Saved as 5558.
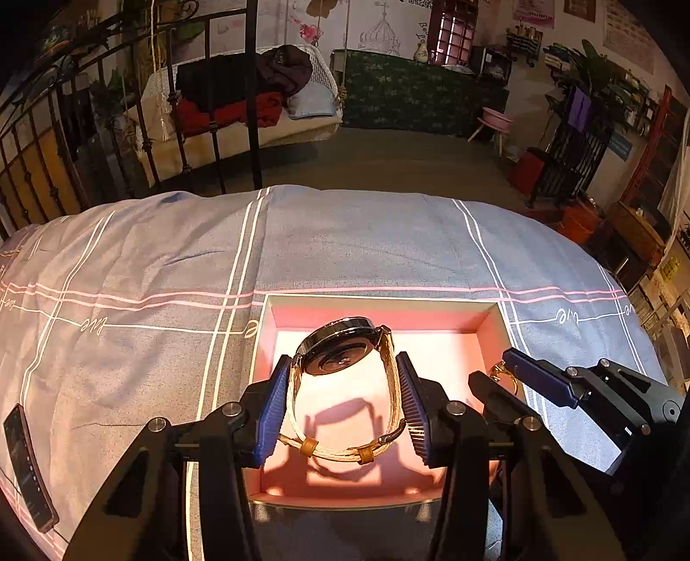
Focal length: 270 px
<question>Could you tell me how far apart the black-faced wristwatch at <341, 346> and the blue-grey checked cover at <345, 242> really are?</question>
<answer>about 21.4 cm</answer>
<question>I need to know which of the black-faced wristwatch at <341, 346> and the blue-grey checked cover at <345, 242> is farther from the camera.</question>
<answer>the blue-grey checked cover</answer>
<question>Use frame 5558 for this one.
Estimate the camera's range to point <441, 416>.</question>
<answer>about 7.4 cm</answer>
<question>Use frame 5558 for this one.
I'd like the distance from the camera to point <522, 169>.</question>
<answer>about 157.1 cm</answer>
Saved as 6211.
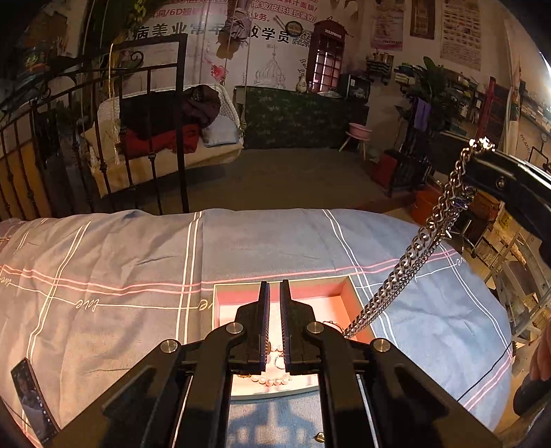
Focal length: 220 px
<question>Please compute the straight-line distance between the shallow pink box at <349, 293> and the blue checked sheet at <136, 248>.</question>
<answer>about 40.4 cm</answer>
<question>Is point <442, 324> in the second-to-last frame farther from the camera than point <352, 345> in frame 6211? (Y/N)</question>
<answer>Y</answer>
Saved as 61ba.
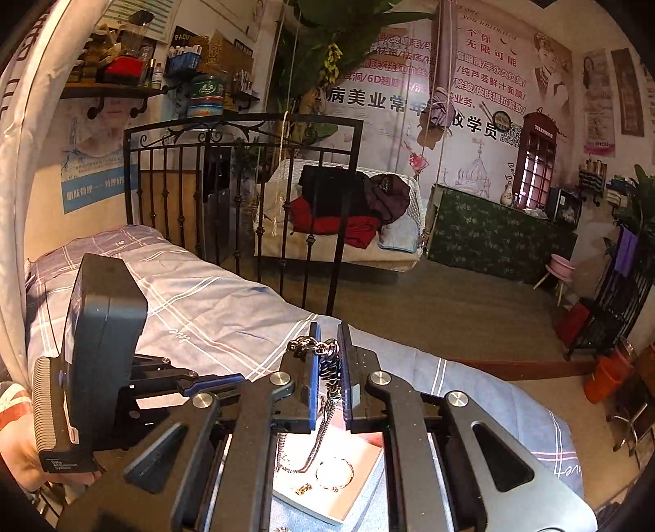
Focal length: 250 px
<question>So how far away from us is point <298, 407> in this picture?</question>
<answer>about 6.9 cm</answer>
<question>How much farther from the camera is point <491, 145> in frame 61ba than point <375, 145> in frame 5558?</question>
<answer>28.5 cm</answer>
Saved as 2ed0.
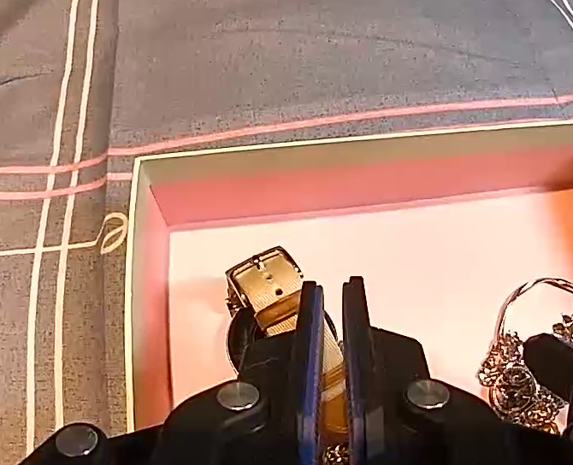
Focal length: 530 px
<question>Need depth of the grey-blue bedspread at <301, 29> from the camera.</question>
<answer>about 27.8 cm</answer>
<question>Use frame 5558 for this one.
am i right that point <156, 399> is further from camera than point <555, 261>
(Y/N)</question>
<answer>N</answer>
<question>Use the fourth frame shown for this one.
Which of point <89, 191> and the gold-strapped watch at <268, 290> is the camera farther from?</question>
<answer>point <89, 191></answer>
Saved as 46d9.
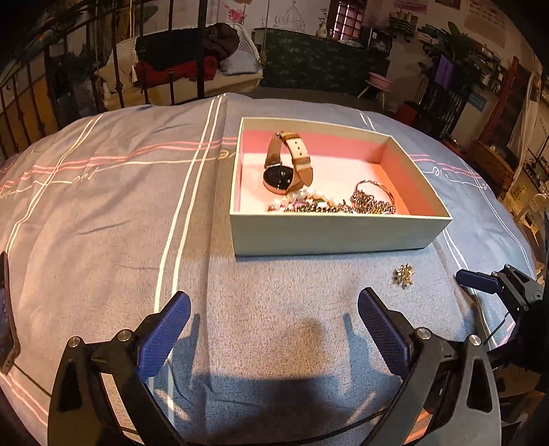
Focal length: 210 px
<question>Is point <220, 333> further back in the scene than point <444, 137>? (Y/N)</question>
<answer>N</answer>
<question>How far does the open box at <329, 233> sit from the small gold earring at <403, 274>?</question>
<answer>about 8.4 cm</answer>
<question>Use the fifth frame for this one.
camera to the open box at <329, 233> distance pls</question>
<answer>about 14.8 cm</answer>
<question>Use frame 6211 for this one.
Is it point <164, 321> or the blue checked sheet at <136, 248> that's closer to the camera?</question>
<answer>point <164, 321></answer>
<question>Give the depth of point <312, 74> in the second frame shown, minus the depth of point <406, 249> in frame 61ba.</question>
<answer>95.3 cm</answer>
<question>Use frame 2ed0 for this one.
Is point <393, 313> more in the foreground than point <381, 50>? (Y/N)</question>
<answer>Y</answer>
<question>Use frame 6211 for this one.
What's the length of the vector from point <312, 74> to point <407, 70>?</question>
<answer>about 131.8 cm</answer>
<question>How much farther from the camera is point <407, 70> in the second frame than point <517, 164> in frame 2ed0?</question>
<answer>161.5 cm</answer>
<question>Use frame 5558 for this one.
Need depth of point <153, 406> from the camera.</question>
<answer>about 17.2 cm</answer>
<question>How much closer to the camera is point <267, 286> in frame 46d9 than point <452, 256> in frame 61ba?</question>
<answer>212.9 cm</answer>
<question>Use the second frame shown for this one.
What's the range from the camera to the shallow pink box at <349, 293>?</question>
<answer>about 30.1 cm</answer>
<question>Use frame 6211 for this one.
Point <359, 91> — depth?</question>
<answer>about 259.3 cm</answer>
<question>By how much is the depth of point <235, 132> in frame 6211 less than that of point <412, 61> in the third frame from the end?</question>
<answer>50.4 cm</answer>
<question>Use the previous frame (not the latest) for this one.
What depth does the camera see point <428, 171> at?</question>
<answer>about 20.6 cm</answer>
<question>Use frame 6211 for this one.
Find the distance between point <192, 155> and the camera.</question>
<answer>about 125.5 cm</answer>
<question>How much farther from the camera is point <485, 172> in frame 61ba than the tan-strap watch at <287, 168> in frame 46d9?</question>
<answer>205.1 cm</answer>
